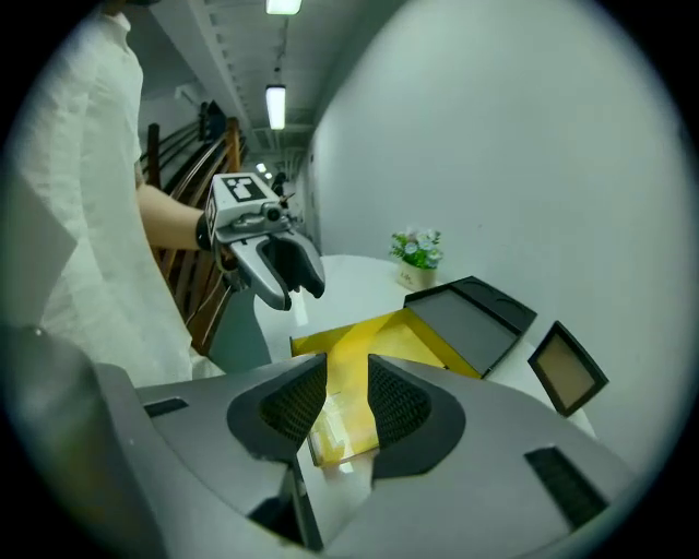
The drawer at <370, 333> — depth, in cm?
32.8 centimetres

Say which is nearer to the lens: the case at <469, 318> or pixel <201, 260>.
The case at <469, 318>

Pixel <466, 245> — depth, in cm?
44.9 centimetres

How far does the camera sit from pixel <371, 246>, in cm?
109.4 centimetres

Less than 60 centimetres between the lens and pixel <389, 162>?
No

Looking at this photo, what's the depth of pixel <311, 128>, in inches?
98.5 inches

